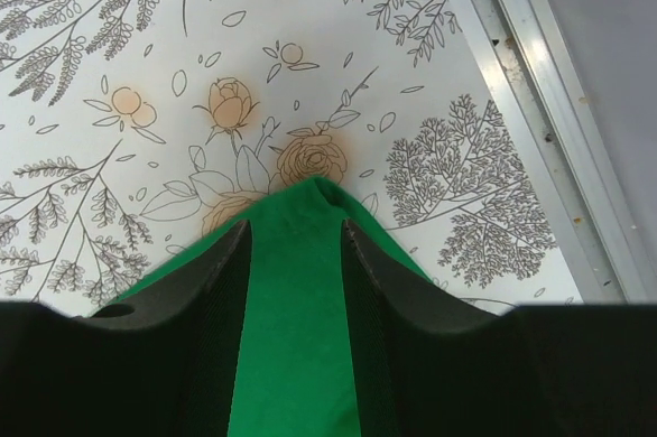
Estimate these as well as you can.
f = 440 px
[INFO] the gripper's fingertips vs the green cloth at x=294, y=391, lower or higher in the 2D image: higher
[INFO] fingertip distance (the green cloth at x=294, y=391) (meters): 0.109
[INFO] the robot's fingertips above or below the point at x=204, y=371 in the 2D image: above
